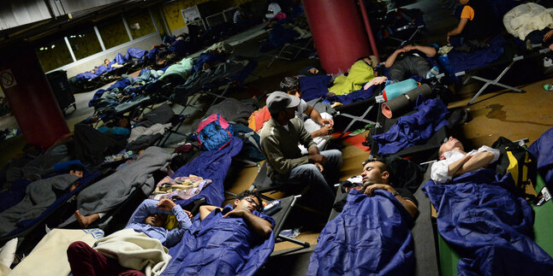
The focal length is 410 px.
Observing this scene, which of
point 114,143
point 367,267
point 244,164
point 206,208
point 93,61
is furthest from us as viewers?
point 93,61

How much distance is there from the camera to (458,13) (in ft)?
23.4

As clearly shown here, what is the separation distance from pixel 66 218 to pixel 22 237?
69 centimetres

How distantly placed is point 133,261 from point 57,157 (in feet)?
16.5

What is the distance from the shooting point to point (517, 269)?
2.12m

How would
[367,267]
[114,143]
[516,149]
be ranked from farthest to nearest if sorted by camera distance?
[114,143]
[516,149]
[367,267]

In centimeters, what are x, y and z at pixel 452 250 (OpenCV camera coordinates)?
(112, 72, 263)

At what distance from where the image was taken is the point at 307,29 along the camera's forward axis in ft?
36.8

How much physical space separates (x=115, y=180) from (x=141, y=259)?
7.15ft

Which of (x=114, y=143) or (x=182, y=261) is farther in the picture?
(x=114, y=143)

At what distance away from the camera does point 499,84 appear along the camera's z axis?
5412mm

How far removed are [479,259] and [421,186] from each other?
114cm

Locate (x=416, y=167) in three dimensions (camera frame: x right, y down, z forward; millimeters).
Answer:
(1221, 254, 3607)

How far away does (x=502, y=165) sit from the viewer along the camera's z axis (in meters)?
3.05

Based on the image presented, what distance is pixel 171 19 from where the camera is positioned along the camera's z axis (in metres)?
22.9

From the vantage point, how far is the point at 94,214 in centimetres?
497

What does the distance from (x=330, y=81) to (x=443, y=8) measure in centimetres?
642

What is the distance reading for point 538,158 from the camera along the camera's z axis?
2981 mm

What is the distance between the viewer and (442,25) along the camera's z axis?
31.4 feet

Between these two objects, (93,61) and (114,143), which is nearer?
(114,143)

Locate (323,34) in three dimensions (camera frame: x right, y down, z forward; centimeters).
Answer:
(85, -188, 751)

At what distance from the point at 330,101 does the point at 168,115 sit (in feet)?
12.4
